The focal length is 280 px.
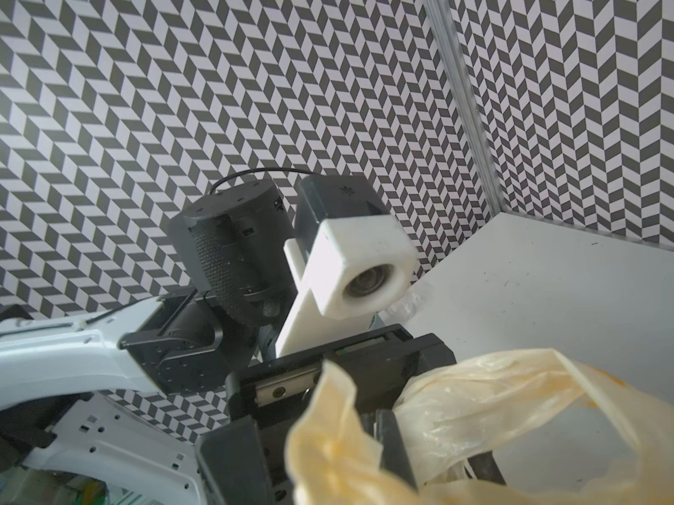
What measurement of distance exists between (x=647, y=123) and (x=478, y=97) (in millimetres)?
311

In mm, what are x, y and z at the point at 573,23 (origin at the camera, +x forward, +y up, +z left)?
(399, 309, -342)

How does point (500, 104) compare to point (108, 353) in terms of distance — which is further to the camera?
point (500, 104)

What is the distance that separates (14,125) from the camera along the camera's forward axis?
47.2 cm

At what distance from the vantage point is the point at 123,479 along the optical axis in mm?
329

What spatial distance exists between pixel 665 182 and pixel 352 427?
0.596 m

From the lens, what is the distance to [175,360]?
20.5cm

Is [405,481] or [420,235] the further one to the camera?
[420,235]

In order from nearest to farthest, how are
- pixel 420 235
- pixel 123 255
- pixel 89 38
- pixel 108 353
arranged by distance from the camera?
pixel 108 353 → pixel 89 38 → pixel 123 255 → pixel 420 235

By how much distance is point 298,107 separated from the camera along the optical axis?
576 millimetres

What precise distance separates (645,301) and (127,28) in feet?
2.918

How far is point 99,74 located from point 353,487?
0.647 meters

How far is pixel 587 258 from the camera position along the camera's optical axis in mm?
510

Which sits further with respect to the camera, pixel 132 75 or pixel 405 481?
pixel 132 75

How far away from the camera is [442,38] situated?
0.602 metres

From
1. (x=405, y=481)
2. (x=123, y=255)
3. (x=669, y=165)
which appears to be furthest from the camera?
(x=123, y=255)

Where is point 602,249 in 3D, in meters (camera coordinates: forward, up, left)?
(0.505, 0.006, -0.497)

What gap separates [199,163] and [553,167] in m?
0.692

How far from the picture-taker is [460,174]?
73.2 cm

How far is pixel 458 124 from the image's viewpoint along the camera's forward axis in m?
0.686

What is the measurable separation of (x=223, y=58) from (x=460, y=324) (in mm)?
633

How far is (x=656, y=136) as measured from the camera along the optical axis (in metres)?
0.381

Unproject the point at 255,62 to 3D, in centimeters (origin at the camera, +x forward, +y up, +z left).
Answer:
(52.9, 32.2, 14.5)
